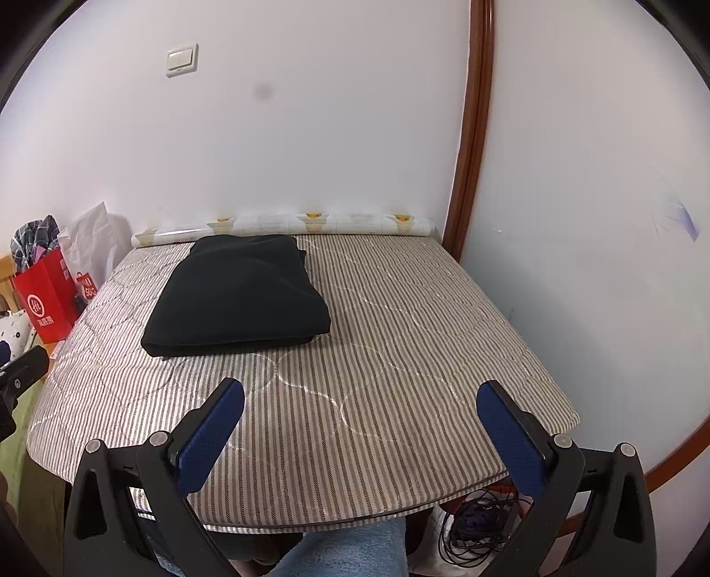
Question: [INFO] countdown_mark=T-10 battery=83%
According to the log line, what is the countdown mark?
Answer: The countdown mark is T-10.

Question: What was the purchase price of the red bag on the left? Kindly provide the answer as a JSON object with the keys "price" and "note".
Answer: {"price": null, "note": "The price cannot be determined from the photo."}

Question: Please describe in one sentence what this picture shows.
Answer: A folded black cloth item lies on a striped, padded surface against a white wall, with two dark gripper fingers in the foreground and bags to the left.

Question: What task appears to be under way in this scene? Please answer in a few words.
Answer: Apparently folding a cloth item.

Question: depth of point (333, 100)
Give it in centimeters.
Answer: 60.2

